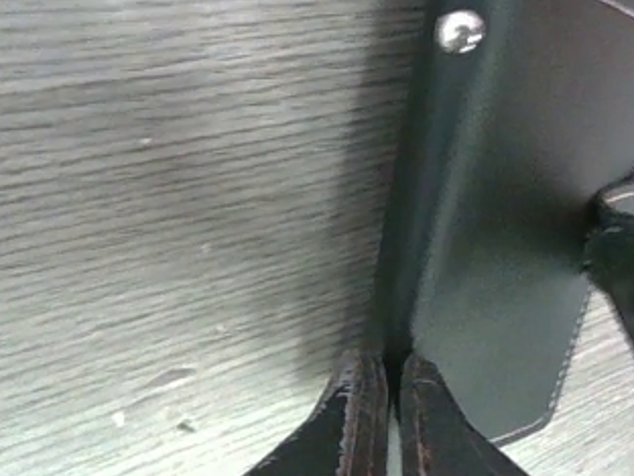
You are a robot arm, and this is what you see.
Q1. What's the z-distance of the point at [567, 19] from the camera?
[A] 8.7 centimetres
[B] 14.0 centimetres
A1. B

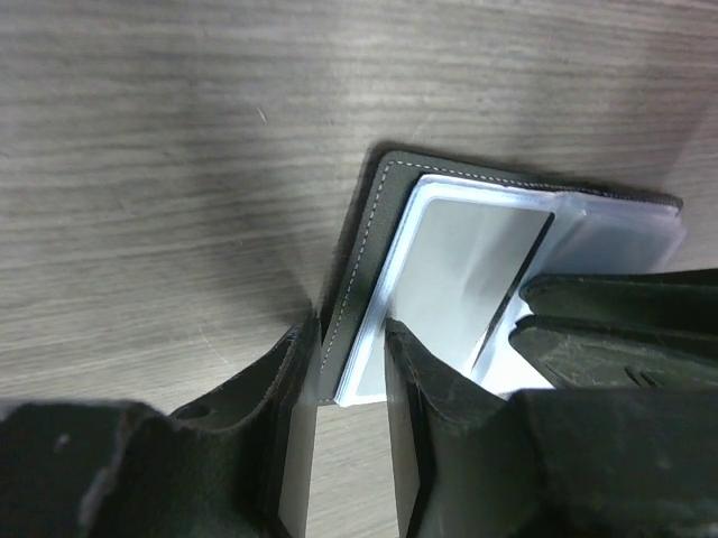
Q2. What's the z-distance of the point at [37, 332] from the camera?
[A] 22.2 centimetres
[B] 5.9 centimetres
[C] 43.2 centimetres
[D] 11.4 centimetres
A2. D

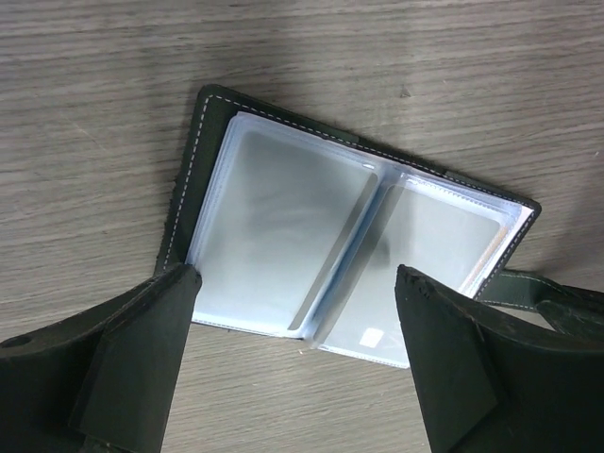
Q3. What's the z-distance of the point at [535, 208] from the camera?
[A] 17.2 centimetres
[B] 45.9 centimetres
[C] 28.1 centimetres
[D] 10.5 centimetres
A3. A

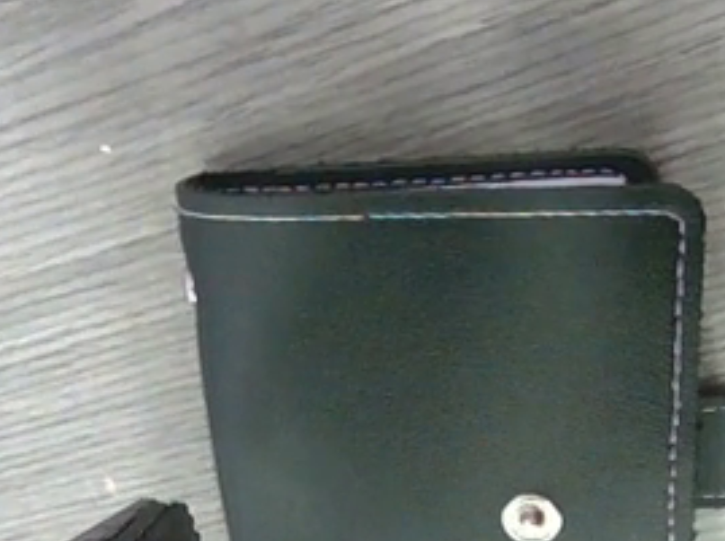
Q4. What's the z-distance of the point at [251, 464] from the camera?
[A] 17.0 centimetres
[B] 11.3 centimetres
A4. A

